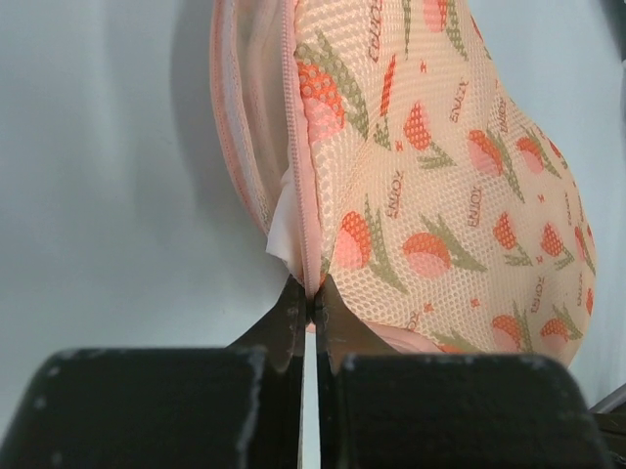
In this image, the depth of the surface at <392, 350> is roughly 8 cm.
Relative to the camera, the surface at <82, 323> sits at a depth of 13 cm.
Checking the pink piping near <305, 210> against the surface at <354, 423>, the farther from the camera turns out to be the pink piping near <305, 210>.
